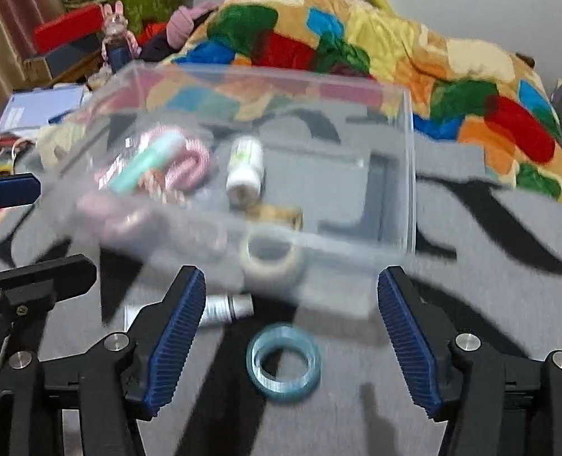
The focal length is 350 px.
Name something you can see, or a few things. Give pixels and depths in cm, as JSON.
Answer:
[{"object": "grey patterned blanket", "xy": [492, 321], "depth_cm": 19.0}]

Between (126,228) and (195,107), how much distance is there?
0.508ft

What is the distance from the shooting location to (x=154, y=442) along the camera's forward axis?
15.4cm

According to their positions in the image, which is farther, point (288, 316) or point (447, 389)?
point (288, 316)

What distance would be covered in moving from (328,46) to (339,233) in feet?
1.979

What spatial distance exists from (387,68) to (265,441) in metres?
0.774

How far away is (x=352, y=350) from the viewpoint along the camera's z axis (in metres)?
0.189

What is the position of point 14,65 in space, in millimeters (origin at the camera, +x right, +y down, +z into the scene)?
(-1319, -742, 1178)

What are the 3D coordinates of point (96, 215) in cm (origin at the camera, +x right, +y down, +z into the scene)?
(-11.9, -0.5, 20.1)

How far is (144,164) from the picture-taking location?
0.236m

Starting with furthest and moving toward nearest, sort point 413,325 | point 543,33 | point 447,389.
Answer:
1. point 543,33
2. point 413,325
3. point 447,389

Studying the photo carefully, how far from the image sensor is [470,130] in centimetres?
51.2

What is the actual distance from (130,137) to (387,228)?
9.87 inches

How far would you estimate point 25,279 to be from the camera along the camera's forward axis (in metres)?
0.103

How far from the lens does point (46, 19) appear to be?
4.131 ft

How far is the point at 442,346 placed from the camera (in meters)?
0.076

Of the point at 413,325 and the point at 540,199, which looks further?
the point at 540,199

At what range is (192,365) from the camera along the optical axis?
7.31 inches
